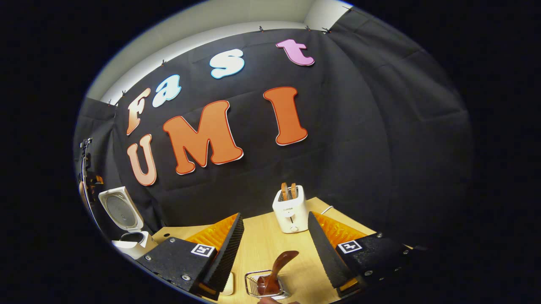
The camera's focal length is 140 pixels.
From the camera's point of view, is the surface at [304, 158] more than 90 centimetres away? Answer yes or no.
no

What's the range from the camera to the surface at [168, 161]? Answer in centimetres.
about 52.6 centimetres

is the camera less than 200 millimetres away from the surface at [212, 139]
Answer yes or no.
no

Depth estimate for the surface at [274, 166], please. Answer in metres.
about 0.615 metres

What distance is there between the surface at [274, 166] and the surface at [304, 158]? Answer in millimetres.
about 153 millimetres

